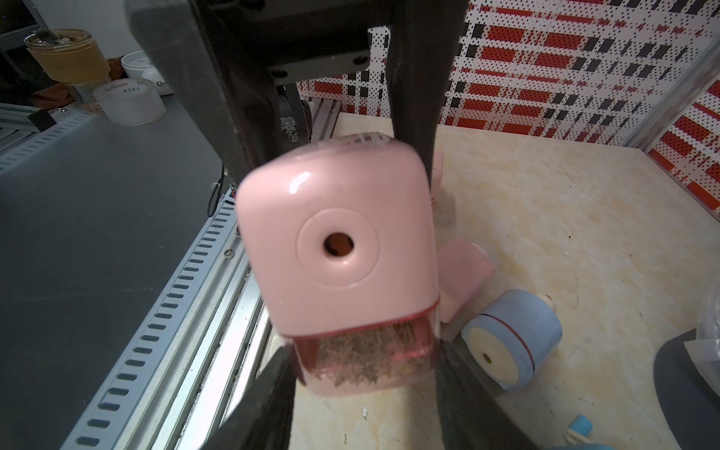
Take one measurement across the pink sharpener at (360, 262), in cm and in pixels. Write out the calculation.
Physical size: about 5.4 cm
Opposite edges: (257, 282), (435, 249)
Apparent size = sqrt((435 - 257)^2 + (282 - 249)^2) = 181 px
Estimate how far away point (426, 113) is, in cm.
8.6
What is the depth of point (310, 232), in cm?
6.9
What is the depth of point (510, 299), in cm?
23.3
